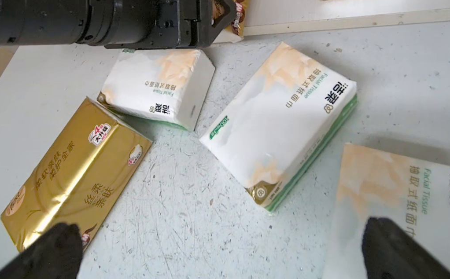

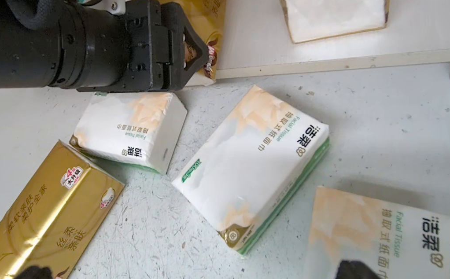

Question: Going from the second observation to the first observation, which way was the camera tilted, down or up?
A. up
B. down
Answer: B

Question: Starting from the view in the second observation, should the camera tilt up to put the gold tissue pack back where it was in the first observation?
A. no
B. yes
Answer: A

